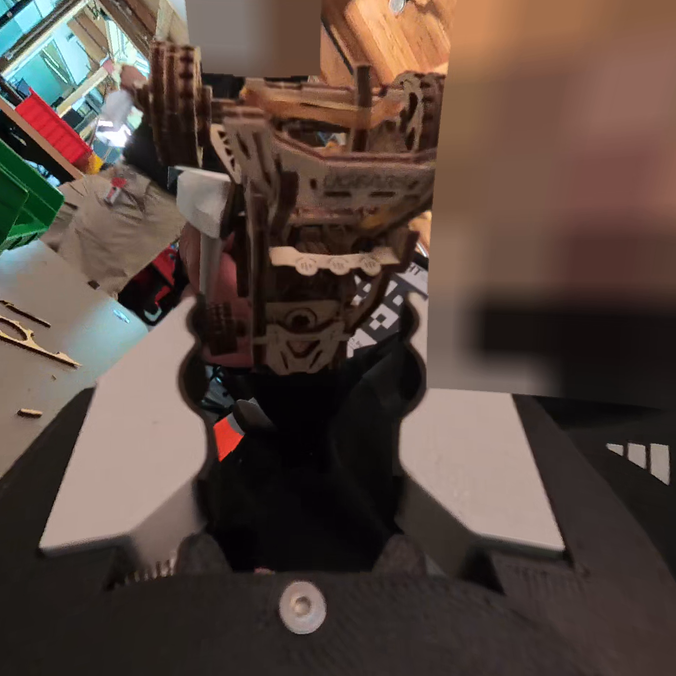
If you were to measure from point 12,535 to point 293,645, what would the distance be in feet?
0.15

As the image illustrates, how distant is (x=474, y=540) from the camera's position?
6.3 cm

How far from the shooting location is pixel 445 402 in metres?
0.09

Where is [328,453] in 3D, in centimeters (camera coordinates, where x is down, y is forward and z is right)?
(10.0, 34.1, -1.2)

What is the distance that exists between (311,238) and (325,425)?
0.30 meters

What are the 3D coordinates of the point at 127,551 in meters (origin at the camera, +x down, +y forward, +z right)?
(0.033, 0.058, -0.033)

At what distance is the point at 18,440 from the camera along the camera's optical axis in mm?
250

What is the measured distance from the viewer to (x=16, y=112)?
1.33 m

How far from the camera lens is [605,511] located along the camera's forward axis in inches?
2.70

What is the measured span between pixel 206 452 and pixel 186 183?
111 millimetres

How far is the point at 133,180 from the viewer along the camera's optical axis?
1.53 metres

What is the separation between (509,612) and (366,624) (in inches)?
0.70

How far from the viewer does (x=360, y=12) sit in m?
3.46

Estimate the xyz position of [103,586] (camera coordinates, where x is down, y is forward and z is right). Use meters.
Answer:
(0.035, 0.052, -0.033)

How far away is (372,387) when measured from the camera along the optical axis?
0.40 metres

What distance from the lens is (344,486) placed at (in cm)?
30.7
